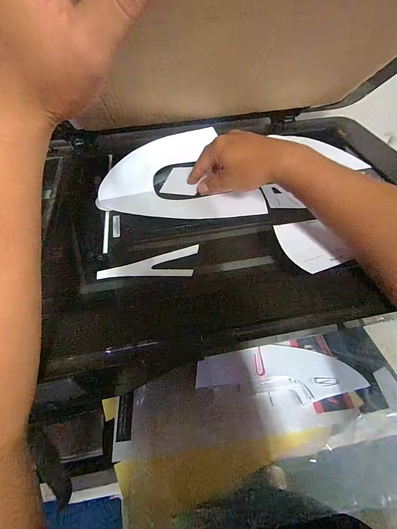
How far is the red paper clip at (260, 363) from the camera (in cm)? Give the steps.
Edge pixels: (257, 347), (263, 376)
Real size ≈ 4.0 cm
Apparent size = √((263 − 257)² + (376 − 347)²) = 30 px
Focal length ≈ 250 px
Depth = focal length × real size / apparent size = 250 × 4.0 / 30 = 33.3 cm
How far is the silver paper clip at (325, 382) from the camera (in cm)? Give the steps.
Edge pixels: (314, 381), (338, 381)
Real size ≈ 3.0 cm
Apparent size = 338 − 314 = 24 px
Depth = focal length × real size / apparent size = 250 × 3.0 / 24 = 31.2 cm
